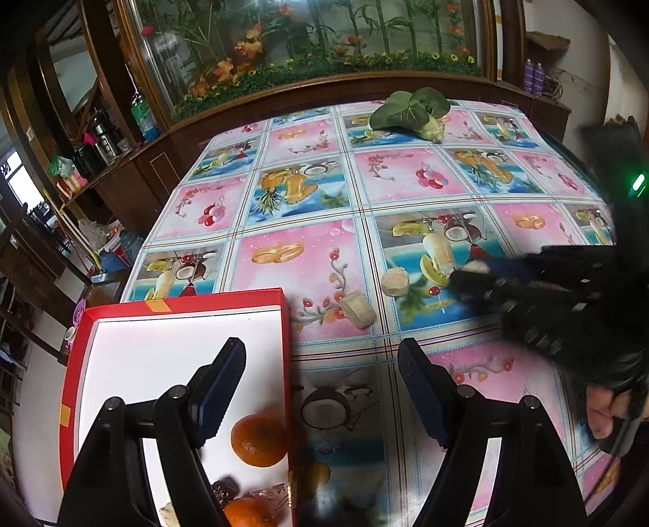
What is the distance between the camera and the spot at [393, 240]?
Approximately 9 in.
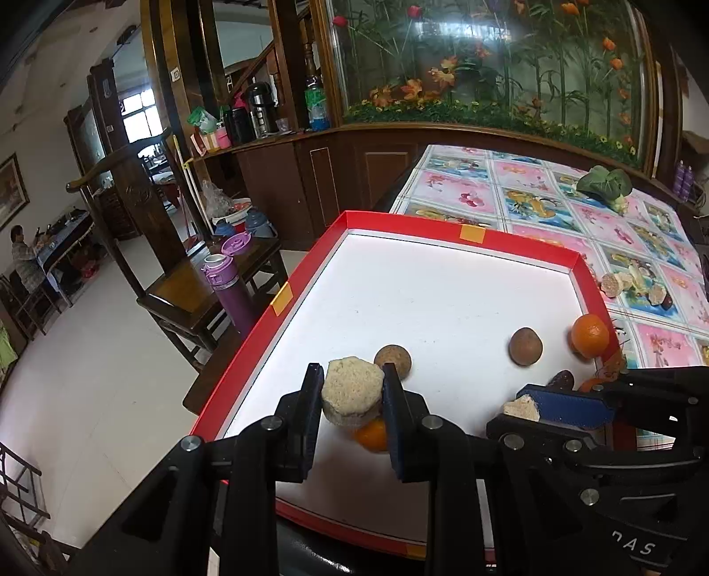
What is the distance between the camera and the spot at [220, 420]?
Approximately 6 in.
